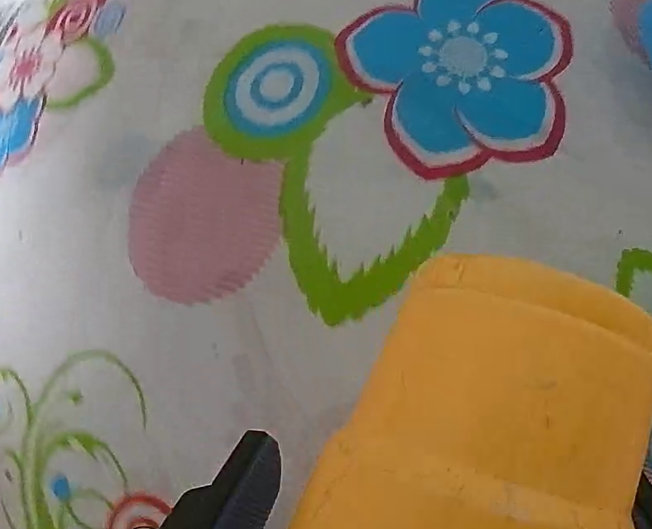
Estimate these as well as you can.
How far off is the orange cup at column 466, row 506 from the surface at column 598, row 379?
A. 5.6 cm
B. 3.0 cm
B.

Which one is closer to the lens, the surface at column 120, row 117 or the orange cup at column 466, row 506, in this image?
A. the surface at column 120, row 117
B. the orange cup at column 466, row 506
B.

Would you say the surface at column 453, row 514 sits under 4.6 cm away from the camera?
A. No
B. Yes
A.

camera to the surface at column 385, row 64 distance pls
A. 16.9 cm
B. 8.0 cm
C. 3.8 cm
A.

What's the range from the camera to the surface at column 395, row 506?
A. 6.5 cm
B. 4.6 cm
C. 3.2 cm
A.

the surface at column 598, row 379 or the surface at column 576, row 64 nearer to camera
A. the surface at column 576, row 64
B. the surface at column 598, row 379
B.

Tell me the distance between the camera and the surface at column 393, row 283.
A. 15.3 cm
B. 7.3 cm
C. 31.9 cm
A.

